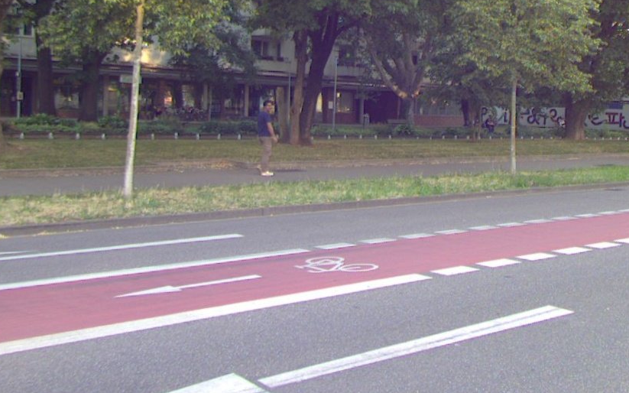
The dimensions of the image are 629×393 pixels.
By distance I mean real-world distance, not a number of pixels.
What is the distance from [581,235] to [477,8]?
8.76 meters

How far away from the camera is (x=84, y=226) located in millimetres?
10631

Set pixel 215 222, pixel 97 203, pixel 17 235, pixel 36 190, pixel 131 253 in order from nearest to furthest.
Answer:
pixel 131 253 < pixel 17 235 < pixel 215 222 < pixel 97 203 < pixel 36 190

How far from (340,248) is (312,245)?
1.16ft

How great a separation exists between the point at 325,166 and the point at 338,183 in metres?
3.97

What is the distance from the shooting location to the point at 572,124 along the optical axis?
33.0 m

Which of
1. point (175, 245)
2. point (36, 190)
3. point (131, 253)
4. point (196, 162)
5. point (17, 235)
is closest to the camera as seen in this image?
point (131, 253)

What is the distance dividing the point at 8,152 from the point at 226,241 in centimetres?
1020

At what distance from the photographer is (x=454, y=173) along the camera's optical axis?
63.4ft

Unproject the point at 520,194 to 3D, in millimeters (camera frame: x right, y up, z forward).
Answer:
(4330, 36, 15786)

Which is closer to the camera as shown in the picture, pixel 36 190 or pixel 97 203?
pixel 97 203

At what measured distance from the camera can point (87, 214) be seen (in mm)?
10930

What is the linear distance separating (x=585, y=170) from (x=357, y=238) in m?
13.7

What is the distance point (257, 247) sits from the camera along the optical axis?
9080 millimetres

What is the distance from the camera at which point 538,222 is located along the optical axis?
11.3 meters

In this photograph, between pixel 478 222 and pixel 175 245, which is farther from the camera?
pixel 478 222

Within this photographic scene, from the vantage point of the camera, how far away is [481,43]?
17.8 meters

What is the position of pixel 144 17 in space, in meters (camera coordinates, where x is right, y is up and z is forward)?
(-3.01, 3.04, 13.34)

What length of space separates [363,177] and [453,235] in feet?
23.5

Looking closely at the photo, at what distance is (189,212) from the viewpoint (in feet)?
38.3

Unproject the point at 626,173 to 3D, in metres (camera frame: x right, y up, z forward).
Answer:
(8.34, 0.59, 19.98)

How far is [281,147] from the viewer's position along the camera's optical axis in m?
22.1

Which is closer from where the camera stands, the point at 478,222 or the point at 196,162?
the point at 478,222
